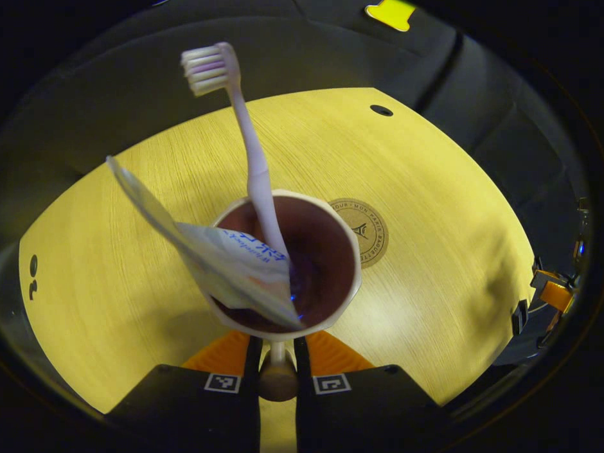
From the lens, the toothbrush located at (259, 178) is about 8.6 centimetres away.
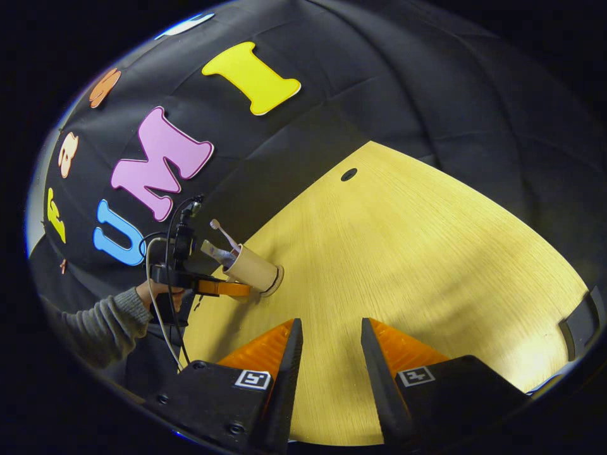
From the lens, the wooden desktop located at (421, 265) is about 20.5 centimetres away.
